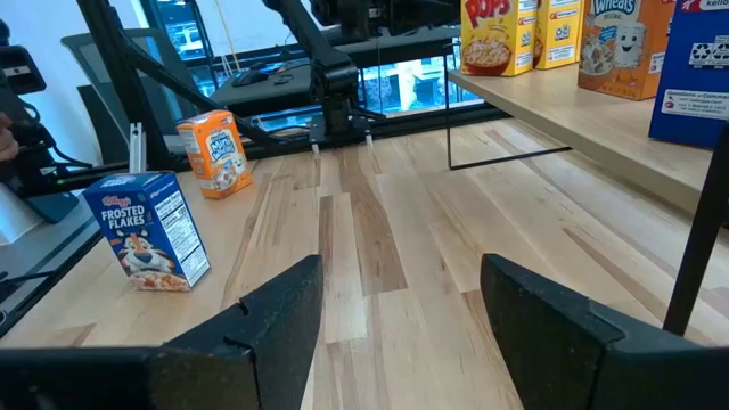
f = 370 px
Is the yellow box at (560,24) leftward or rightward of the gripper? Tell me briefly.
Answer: My answer: right.
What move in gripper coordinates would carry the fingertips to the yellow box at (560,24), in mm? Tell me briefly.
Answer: It's 198mm right, 100mm up and 355mm forward.
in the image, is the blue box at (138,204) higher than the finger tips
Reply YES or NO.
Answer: YES.
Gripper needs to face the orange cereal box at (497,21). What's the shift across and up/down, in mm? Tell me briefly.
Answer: Translate 128mm right and 104mm up.
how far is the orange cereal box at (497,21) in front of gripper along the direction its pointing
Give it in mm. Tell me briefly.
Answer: Roughly 360mm.
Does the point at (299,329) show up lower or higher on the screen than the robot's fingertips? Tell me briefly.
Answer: The point at (299,329) is lower in the image.
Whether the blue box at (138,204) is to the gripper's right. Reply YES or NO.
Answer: NO
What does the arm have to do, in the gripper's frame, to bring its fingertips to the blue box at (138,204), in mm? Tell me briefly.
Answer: Move 230mm left, 64mm down and 225mm forward.
